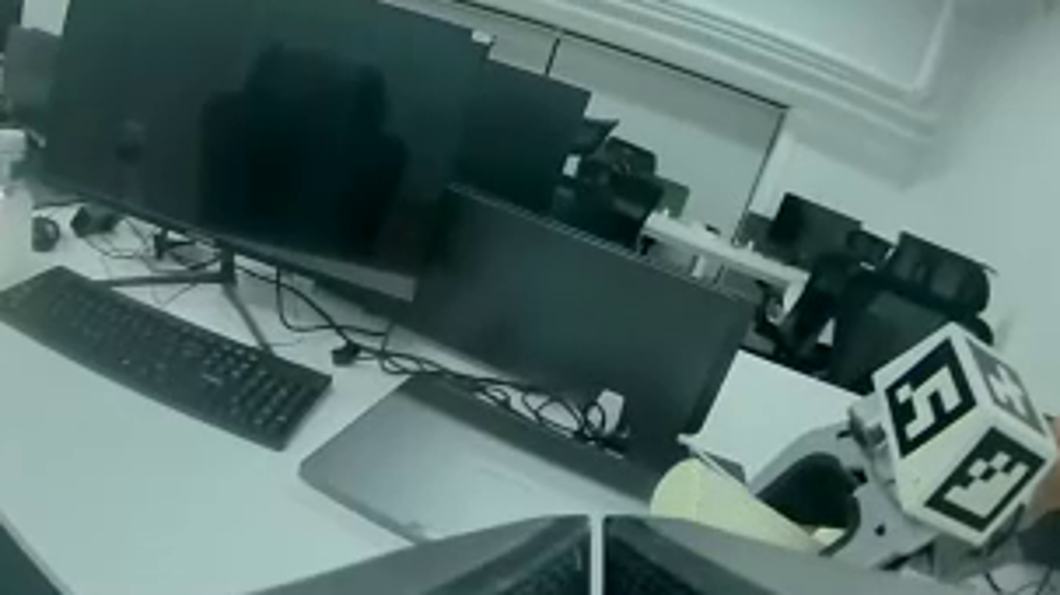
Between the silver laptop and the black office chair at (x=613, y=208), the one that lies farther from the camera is the black office chair.
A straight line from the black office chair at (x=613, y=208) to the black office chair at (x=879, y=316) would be 177.1 cm long.
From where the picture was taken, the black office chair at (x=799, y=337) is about 279.6 cm away.
